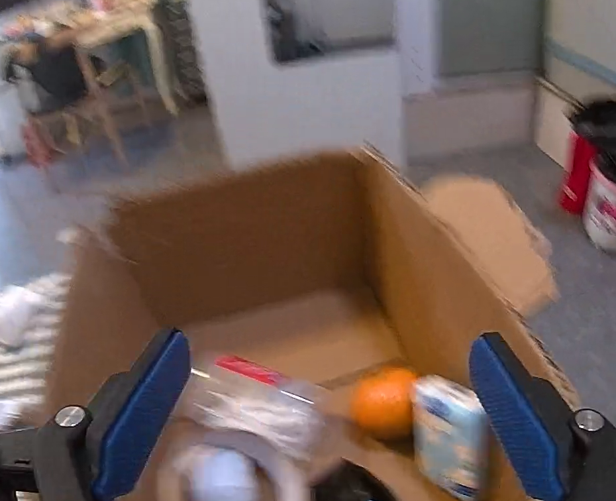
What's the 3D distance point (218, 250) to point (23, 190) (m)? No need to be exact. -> Roughly 2.17 metres in a straight line.
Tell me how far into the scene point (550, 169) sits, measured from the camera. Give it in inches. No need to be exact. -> Depth: 52 inches.
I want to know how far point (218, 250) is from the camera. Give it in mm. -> Approximately 352 millimetres.
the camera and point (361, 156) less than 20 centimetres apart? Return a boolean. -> False
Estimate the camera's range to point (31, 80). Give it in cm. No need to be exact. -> Approximately 130 centimetres.
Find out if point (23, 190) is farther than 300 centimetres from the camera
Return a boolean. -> False
